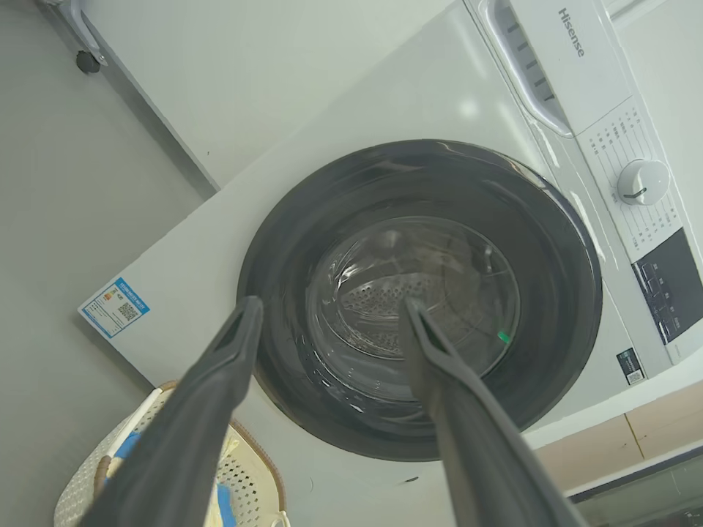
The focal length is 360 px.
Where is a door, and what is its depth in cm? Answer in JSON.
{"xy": [554, 293], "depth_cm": 46.2}
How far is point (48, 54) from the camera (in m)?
0.980
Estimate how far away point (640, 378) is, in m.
0.536
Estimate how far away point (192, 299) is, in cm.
53.6
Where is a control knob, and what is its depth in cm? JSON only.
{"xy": [642, 181], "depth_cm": 43.6}
